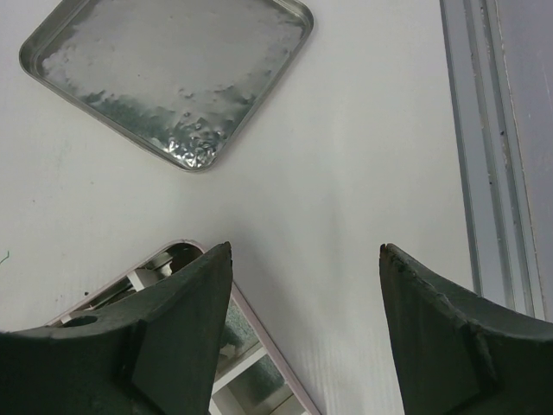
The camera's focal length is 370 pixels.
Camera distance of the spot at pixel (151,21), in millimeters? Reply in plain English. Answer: The spot at pixel (151,21) sits 335 mm from the camera.
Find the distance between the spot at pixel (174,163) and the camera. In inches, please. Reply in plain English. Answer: The distance between the lens and the spot at pixel (174,163) is 12.2 in.
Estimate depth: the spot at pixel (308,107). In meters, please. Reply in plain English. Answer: In this image, the depth of the spot at pixel (308,107) is roughly 0.322 m.
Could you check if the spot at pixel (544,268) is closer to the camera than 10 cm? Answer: no
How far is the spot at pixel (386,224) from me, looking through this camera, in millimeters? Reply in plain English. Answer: The spot at pixel (386,224) has a depth from the camera of 303 mm.
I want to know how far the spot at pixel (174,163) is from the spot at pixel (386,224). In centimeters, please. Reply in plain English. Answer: The spot at pixel (174,163) and the spot at pixel (386,224) are 17.9 cm apart.
